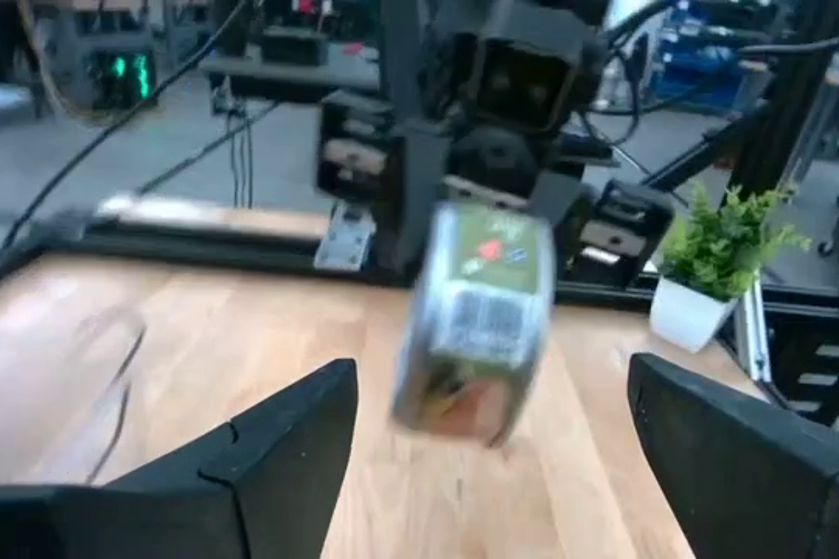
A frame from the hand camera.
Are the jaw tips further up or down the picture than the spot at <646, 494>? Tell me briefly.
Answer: The jaw tips are further up in the picture.
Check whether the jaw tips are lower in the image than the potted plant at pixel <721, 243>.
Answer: Yes.
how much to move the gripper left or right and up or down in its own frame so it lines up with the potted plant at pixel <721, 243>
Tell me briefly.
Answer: It's 24.3cm right and 6.5cm down in the gripper's frame.
